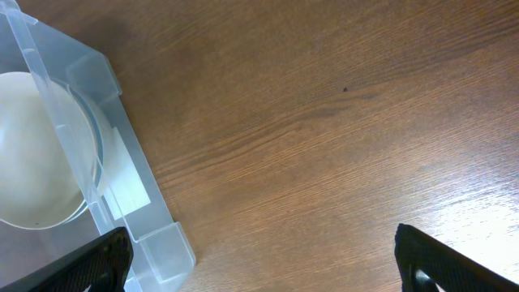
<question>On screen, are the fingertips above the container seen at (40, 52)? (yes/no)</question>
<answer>No.</answer>
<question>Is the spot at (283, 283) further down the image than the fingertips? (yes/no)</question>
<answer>Yes.</answer>
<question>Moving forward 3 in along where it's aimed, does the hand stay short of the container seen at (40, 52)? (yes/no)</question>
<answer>yes</answer>
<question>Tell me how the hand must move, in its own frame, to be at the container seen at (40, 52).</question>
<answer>It's 8.8 in to the left, 1.8 in up and 8.2 in forward in the gripper's frame.</answer>
